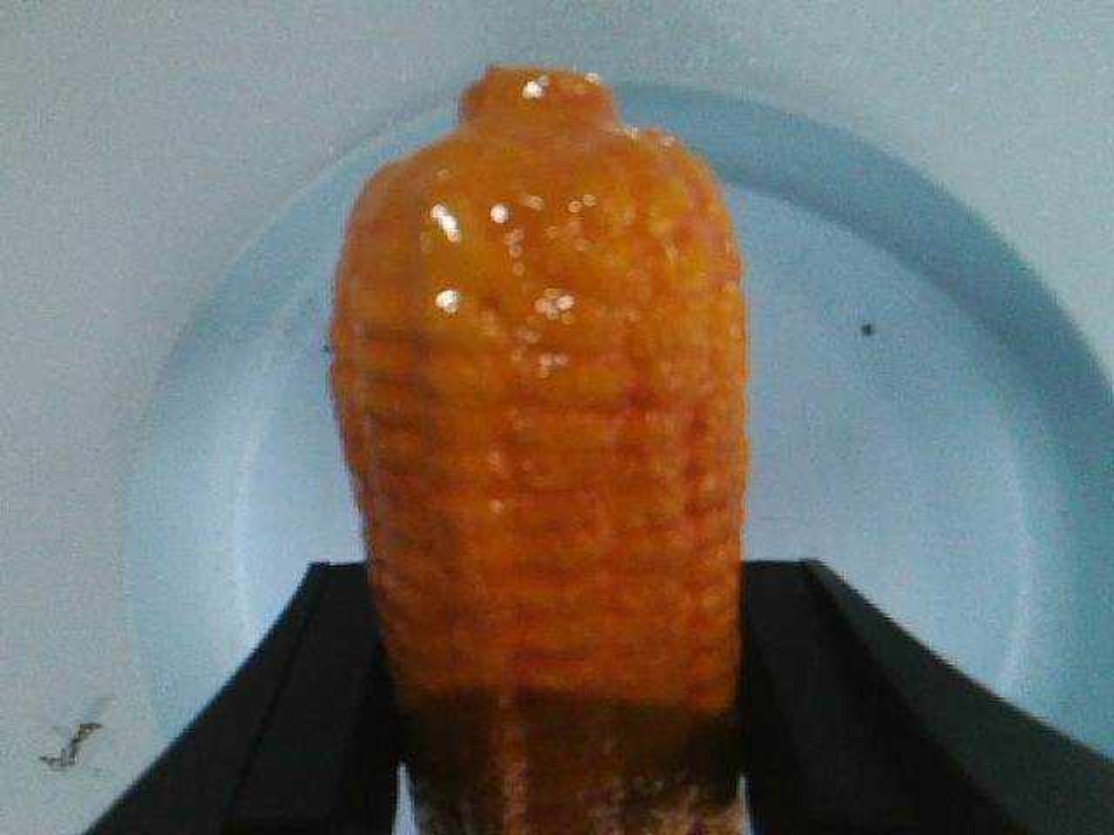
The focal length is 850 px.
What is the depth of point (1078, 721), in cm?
16.2
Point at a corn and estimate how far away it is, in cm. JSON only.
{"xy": [540, 338], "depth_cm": 7.9}
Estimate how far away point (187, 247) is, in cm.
17.9
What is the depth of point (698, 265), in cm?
8.3
